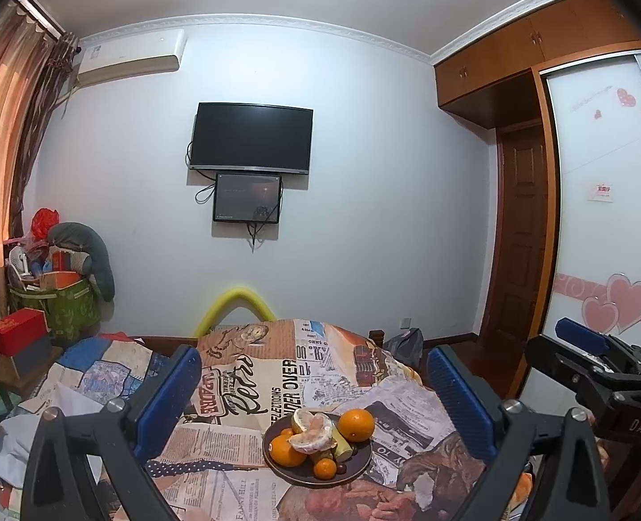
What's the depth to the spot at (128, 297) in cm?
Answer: 147 cm.
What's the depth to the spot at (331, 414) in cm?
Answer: 50 cm.
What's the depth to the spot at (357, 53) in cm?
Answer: 164 cm.
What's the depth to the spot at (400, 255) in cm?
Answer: 196 cm.
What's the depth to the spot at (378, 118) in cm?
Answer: 176 cm.
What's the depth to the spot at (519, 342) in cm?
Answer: 177 cm.
